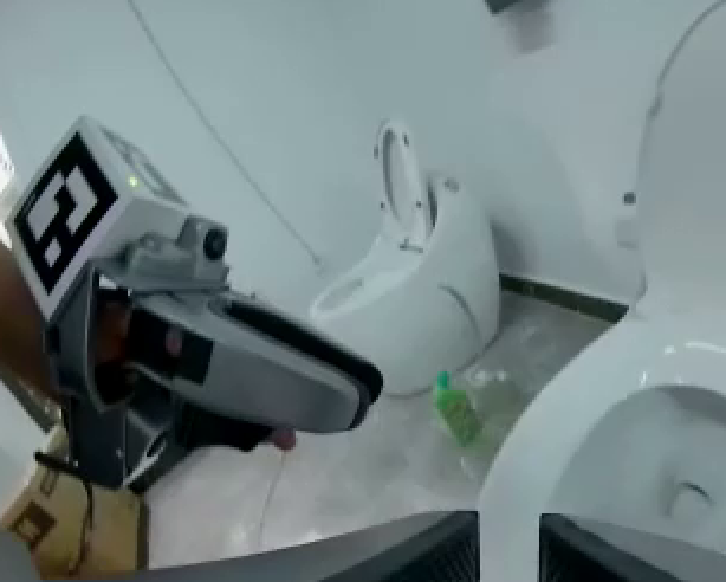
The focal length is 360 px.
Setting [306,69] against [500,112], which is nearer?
[500,112]

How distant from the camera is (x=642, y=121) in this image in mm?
615

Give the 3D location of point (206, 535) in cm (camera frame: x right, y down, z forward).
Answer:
(-62.9, 83.1, 117.8)

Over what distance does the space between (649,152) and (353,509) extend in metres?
1.083

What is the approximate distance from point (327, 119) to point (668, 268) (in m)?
1.593

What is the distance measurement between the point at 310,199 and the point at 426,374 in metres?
1.013

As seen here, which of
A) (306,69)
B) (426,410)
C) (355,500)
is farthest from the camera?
(306,69)

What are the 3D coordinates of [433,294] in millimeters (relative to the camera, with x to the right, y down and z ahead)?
(203, 8, 1051)

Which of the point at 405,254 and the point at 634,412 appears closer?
the point at 634,412

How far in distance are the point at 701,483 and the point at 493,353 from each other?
848 mm

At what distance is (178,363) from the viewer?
0.528ft

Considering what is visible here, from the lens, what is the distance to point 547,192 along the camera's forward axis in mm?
1004

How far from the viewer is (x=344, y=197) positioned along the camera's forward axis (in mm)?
1765

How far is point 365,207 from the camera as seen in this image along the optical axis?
1.793 meters

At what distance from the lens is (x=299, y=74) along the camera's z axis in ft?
5.224

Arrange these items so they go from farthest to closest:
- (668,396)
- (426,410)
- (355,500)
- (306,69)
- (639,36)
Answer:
(306,69) > (426,410) > (355,500) > (639,36) > (668,396)

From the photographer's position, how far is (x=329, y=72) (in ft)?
5.282

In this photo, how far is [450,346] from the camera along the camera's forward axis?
1.119 m

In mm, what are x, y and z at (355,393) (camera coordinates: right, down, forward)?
(-4, 45, 160)

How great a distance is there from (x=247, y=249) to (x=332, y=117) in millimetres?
695

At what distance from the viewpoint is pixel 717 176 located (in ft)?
0.960

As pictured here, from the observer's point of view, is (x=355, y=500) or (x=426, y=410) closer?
(x=355, y=500)

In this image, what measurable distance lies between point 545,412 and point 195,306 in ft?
1.264
